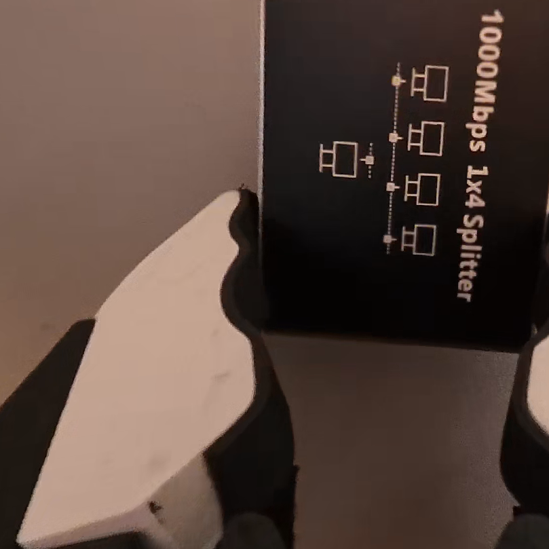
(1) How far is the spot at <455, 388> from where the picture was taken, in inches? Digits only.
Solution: 7.3
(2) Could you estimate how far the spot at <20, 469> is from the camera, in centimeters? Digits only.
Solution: 7.8
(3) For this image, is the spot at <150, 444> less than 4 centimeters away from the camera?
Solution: no
